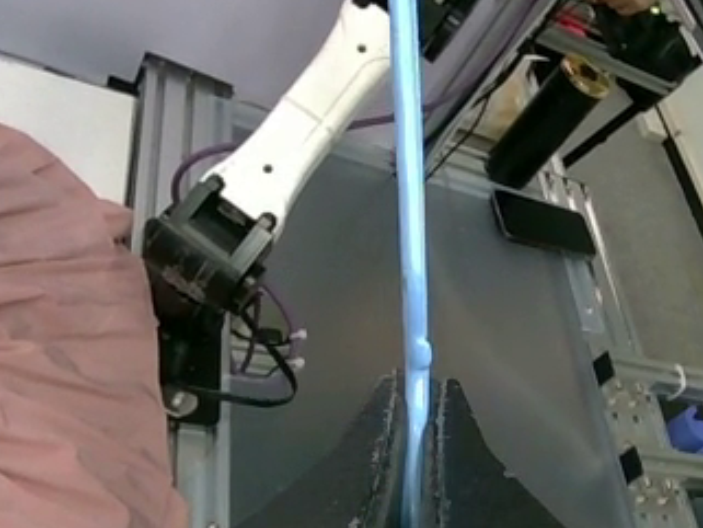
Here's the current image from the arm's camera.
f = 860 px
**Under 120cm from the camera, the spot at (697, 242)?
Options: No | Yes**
No

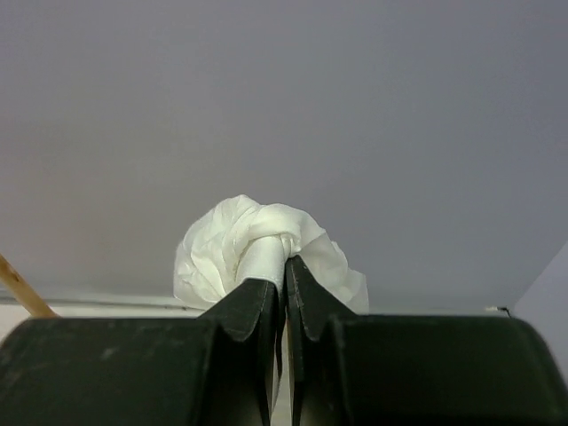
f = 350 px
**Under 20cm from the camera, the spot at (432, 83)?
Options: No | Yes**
No

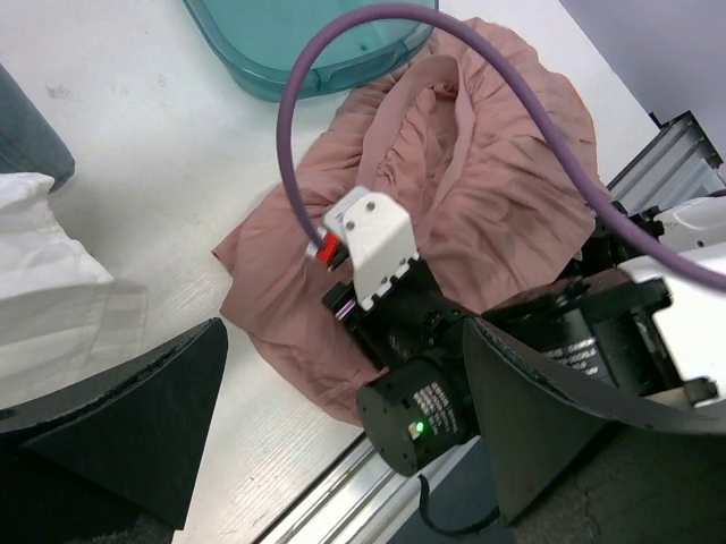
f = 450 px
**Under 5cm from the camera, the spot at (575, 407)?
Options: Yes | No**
No

